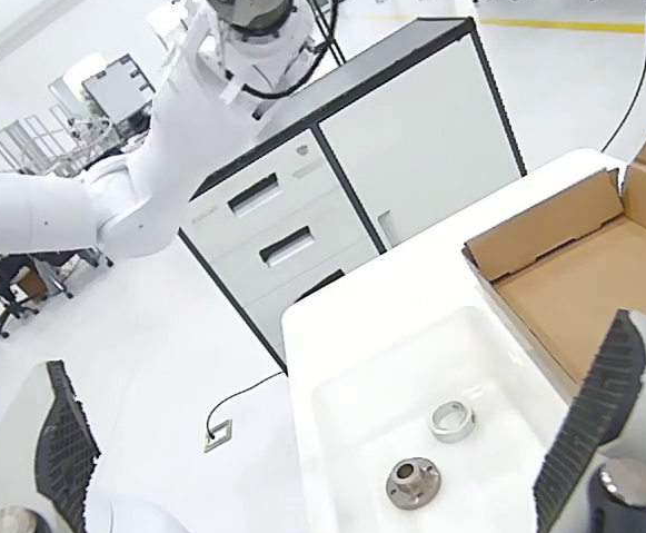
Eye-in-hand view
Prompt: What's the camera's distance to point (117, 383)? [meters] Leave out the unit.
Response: 3.18

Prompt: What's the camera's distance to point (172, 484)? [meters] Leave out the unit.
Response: 2.06

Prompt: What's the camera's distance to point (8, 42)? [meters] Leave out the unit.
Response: 6.29

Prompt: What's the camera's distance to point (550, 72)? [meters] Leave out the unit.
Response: 3.33

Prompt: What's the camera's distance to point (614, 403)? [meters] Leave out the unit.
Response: 0.08

